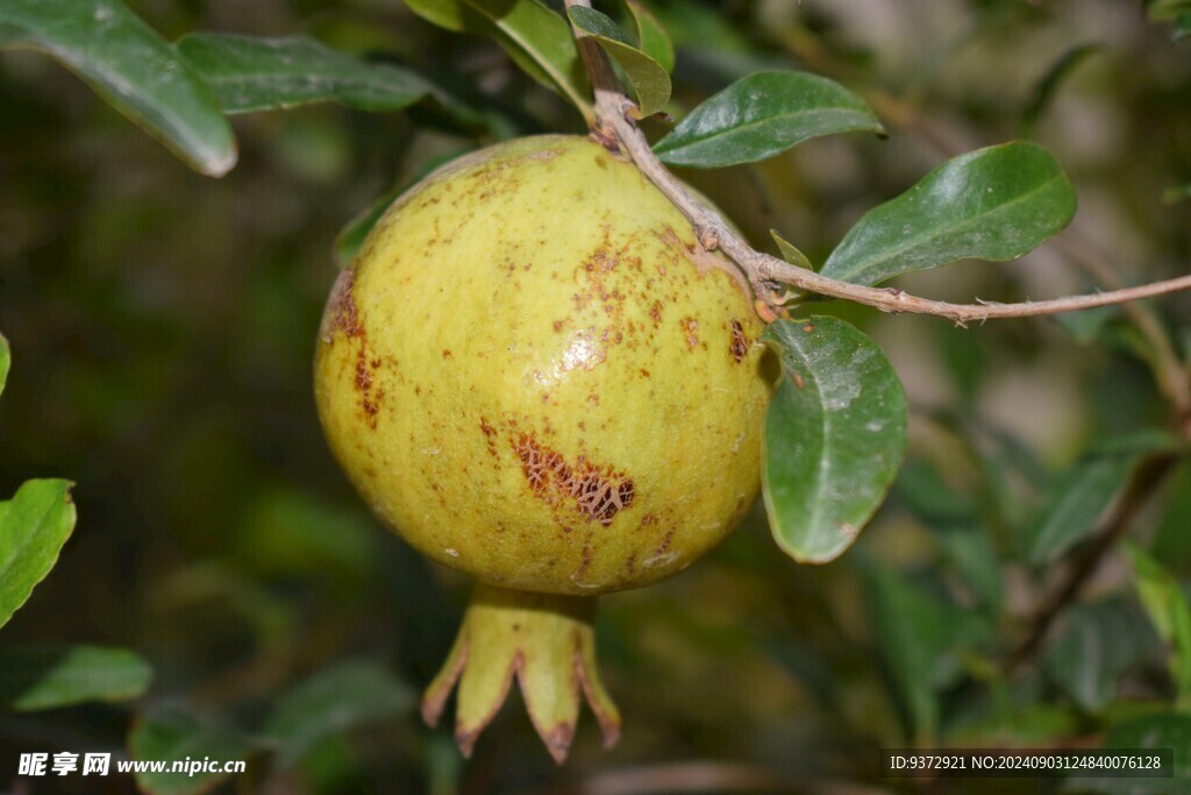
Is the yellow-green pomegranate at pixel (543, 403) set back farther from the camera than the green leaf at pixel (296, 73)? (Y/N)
N
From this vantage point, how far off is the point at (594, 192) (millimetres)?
289 millimetres
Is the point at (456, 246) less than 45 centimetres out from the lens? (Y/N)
Y
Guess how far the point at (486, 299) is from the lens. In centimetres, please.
27.7 centimetres
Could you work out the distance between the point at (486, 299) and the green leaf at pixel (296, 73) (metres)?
0.083 metres
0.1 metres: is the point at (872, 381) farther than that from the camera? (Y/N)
Y
